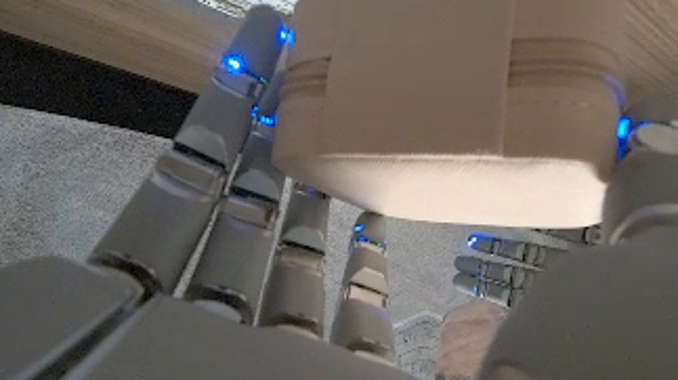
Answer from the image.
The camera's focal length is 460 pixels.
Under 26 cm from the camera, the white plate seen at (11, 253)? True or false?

No white plate in this image

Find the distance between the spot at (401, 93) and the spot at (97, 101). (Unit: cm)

49.3

